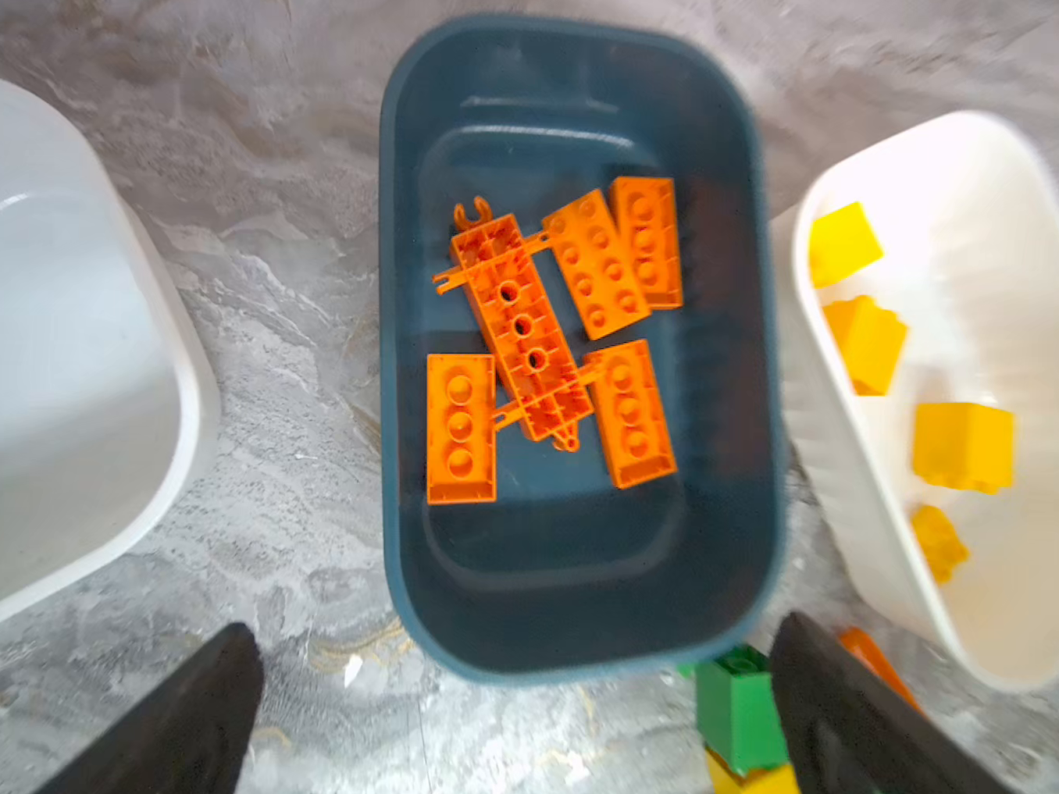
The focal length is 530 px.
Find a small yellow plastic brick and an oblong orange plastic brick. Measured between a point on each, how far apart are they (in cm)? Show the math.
Small yellow plastic brick: pixel (869, 332), depth: about 27.4 cm
Oblong orange plastic brick: pixel (640, 195), depth: about 27.7 cm
Offset across the image: about 13.7 cm
Depth offset = 27.7 - 27.4 = 0.3 cm
Total distance = sqrt(offset across the image^2 + depth offset^2) = sqrt(13.7^2 + 0.3^2) = 13.7 cm
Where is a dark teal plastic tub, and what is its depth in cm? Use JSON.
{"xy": [572, 579], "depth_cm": 25.9}
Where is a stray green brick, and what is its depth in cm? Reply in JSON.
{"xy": [734, 683], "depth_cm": 24.5}
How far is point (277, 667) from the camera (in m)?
0.234
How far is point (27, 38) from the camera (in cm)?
23.7
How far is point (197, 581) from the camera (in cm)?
23.0
